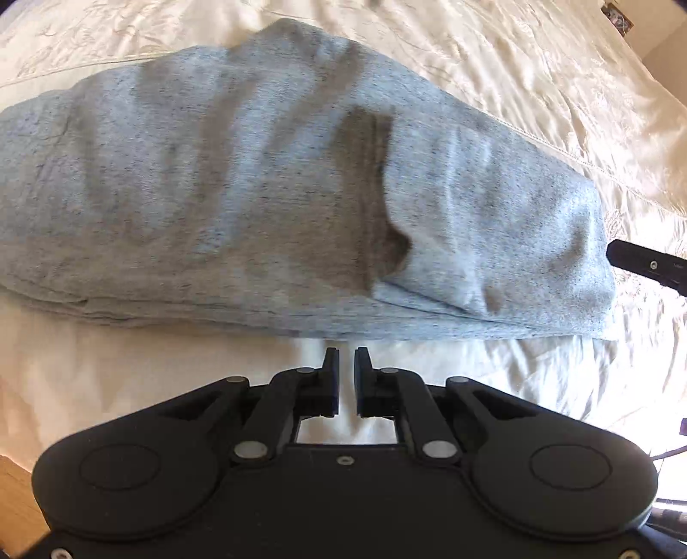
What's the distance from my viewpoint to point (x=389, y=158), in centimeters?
about 22.1 centimeters
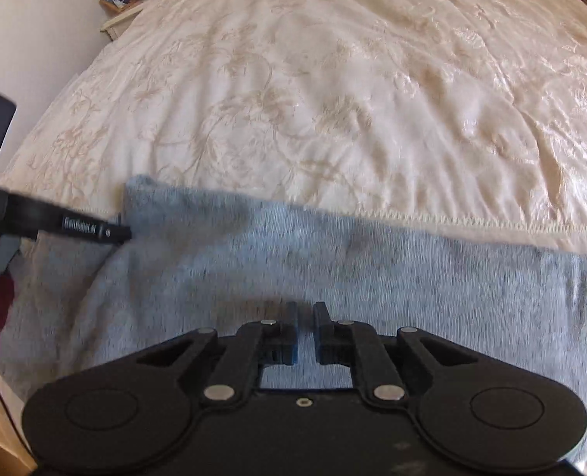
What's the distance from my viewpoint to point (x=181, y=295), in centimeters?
about 18.1 centimeters
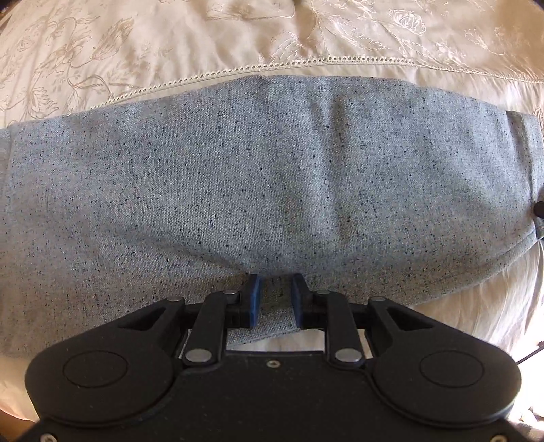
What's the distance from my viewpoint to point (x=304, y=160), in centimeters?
about 15.1 centimeters
